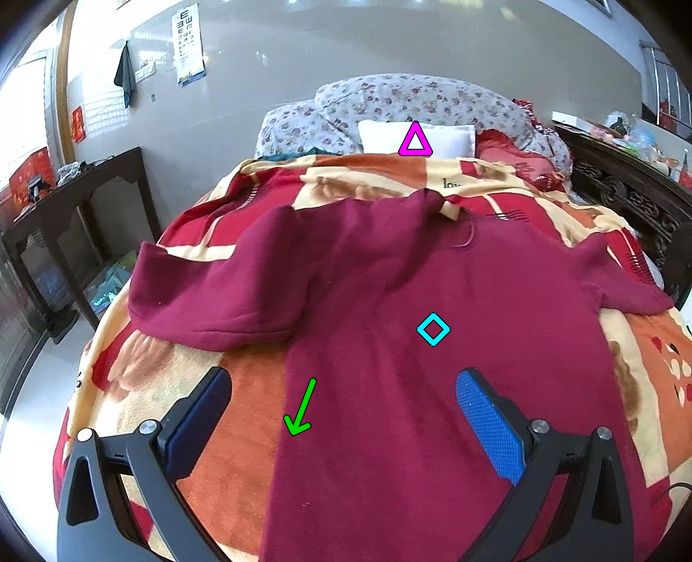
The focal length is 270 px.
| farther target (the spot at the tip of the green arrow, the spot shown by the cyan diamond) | The spot shown by the cyan diamond |
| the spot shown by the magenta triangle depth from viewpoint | 757 mm |
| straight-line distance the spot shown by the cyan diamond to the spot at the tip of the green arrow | 161 mm |
